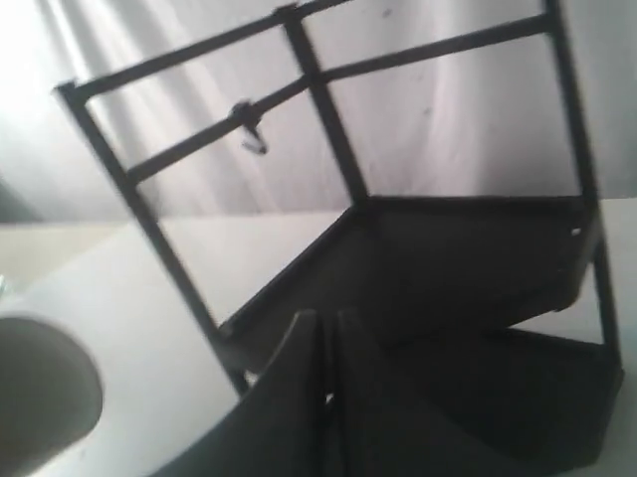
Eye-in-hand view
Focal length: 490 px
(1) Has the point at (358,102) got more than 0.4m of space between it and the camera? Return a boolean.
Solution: True
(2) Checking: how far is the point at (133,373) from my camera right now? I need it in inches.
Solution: Roughly 25.0in.
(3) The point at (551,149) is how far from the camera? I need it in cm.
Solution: Roughly 75.1cm.
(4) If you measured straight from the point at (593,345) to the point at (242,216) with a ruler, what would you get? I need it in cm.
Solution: Roughly 75.2cm.
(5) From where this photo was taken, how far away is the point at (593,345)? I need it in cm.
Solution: Roughly 46.6cm.
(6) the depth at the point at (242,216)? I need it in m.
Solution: Roughly 1.076m.
